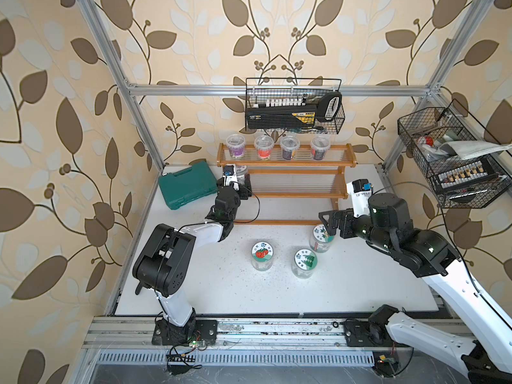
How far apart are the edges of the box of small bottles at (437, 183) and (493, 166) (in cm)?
13.2
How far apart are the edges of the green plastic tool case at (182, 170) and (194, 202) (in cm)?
18.9
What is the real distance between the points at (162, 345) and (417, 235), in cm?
77.3
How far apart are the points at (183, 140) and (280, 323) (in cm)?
88.1
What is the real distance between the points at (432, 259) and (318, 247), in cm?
48.9
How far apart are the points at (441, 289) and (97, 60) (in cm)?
114.0
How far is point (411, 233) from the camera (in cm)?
48.6
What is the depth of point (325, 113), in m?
0.901
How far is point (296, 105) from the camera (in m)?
0.853
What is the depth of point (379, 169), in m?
1.247
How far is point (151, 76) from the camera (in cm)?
91.1
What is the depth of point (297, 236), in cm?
97.5
